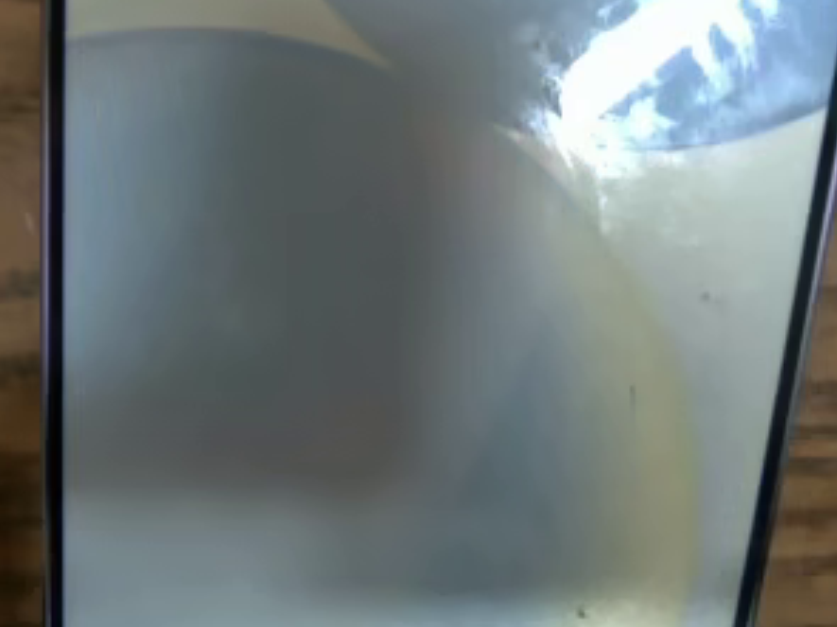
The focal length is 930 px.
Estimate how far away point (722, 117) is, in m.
0.09
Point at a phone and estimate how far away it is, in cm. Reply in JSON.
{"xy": [452, 92], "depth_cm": 8.6}
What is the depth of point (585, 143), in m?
0.09
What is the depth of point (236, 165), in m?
0.09
